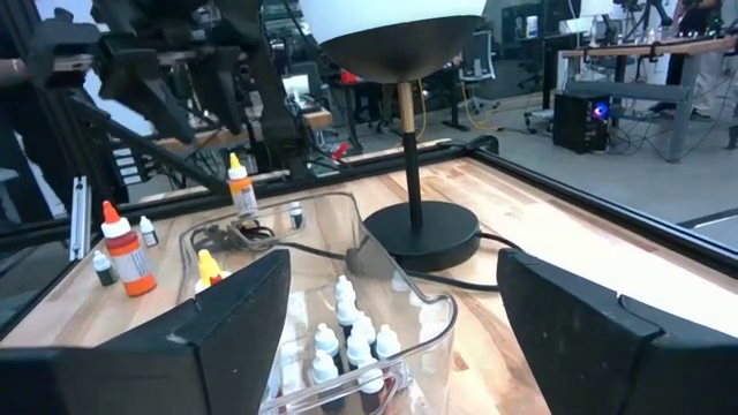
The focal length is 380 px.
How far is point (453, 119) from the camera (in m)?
4.040
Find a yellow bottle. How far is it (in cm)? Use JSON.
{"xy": [239, 180], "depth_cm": 59.5}
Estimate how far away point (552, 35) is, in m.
3.573
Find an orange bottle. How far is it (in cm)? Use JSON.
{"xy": [121, 238], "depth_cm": 43.8}
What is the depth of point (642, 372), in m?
0.062
